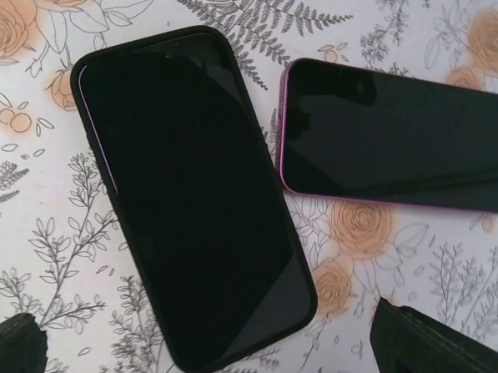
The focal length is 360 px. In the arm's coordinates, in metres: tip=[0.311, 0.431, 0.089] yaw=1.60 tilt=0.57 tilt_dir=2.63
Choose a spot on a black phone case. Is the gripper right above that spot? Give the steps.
Black phone case: pixel (183, 32)
Where the gripper would land: (170, 284)
Gap right in the picture ≈ 0.006 m
Gap up in the picture ≈ 0.116 m
Picture right, in the arm's axes = (cos(yaw), sin(yaw)) = (cos(1.60), sin(1.60)) = (-0.029, 1.000)
Picture up, in the arm's axes = (-sin(yaw), cos(yaw)) = (-1.000, -0.029)
Move = gap right × picture right + gap up × picture up = 0.006 × (-0.029, 1.000) + 0.116 × (-1.000, -0.029) = (-0.116, 0.003) m
Target = tip + move = (0.311, 0.431) + (-0.116, 0.003) = (0.195, 0.434) m
Length of the move = √((-0.116)² + 0.003²) = 0.116 m
Lined up (within 0.02 m)? 0.116 ≥ 0.02, so no
